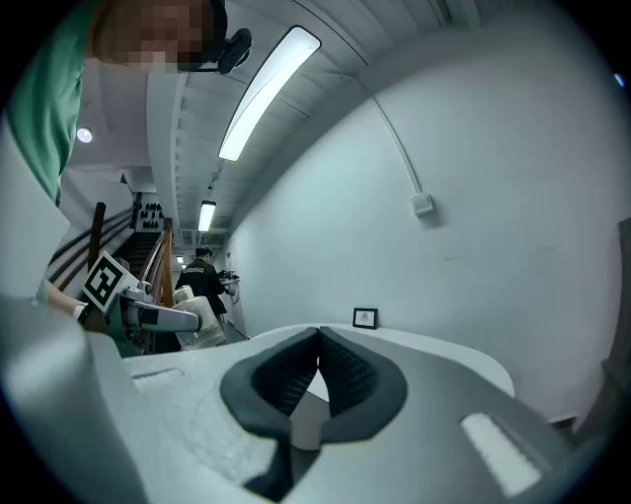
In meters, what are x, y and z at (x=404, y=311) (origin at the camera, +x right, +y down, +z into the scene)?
(0.462, 0.309, 0.696)

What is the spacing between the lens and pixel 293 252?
1.38 metres

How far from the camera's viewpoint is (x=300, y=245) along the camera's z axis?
4.271ft

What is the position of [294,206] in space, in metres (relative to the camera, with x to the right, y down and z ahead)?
(-0.197, -0.417, 1.372)

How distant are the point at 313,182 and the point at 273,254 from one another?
85.7 cm

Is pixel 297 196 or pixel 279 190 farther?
pixel 279 190

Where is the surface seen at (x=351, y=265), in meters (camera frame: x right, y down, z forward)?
(0.229, 0.086, 0.940)

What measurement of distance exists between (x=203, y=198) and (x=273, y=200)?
152.3 cm

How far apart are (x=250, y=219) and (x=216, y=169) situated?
0.84 metres

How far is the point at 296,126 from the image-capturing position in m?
1.36

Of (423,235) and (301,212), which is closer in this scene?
(423,235)

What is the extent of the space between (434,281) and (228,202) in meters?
3.02

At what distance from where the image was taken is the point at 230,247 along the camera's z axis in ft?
9.66

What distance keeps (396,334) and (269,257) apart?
1.43m

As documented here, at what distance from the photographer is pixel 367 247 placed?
0.86 m

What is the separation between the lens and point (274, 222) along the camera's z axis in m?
1.61

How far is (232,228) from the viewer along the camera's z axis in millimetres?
2866

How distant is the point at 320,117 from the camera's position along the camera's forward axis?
113.9 cm

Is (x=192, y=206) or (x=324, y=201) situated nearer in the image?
(x=324, y=201)

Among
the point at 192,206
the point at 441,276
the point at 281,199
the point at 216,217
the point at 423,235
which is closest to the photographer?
the point at 441,276

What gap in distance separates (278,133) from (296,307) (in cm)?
183.4

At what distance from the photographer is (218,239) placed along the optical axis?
3405 millimetres

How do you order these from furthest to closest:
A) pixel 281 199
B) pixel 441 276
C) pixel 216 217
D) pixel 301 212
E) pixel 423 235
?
pixel 216 217 > pixel 281 199 > pixel 301 212 > pixel 423 235 > pixel 441 276
